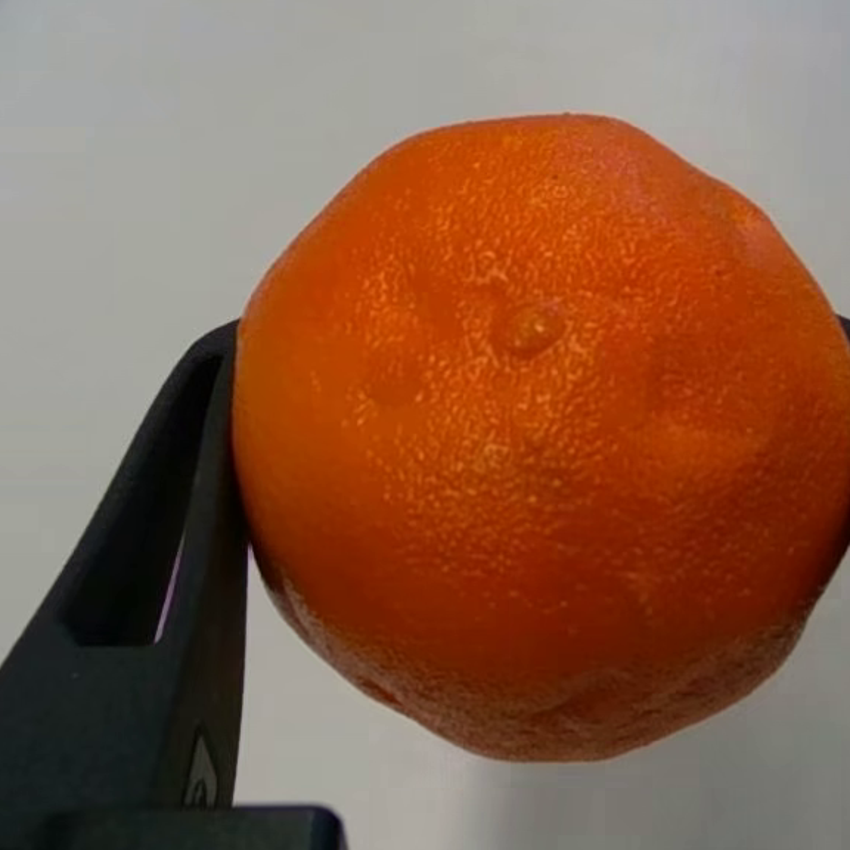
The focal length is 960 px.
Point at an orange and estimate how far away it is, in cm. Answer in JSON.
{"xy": [552, 399], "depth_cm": 8.0}
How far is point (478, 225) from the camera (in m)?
0.09
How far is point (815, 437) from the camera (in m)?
0.09
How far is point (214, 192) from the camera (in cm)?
33.4
